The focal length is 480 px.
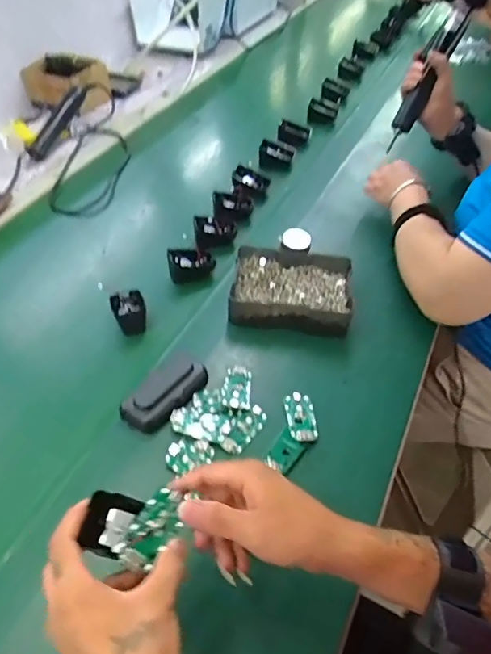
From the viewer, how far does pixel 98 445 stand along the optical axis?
2.143 feet

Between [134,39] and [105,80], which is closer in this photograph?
[105,80]

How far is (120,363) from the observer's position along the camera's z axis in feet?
2.178

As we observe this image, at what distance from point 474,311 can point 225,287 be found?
0.313 meters

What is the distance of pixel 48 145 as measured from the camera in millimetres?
982

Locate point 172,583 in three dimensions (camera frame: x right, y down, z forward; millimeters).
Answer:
(-50, 174, 321)

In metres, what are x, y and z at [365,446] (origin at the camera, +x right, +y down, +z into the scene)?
(0.153, 0.153, 0.618)

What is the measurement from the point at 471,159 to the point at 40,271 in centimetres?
78.5

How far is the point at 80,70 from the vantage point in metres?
1.097

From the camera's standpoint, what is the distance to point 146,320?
649 millimetres

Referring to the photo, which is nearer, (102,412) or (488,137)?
(102,412)

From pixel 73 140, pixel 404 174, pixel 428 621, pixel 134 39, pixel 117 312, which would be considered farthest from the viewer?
pixel 134 39

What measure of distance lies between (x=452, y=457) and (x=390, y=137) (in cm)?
73.3

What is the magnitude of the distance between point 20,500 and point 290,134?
0.829m

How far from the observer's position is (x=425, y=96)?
0.842 metres

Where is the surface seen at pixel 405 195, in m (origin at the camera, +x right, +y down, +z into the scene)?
(0.247, -0.202, 0.758)

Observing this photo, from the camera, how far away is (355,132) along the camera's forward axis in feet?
3.566

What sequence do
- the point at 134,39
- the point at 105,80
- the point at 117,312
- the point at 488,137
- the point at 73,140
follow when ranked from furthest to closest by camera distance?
the point at 134,39, the point at 105,80, the point at 73,140, the point at 488,137, the point at 117,312

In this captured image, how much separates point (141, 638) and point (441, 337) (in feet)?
2.003

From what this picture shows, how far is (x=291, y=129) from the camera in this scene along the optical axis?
3.379 ft

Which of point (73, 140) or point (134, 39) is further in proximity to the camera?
point (134, 39)

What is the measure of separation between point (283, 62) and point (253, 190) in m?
1.209

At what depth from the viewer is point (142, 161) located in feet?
3.404
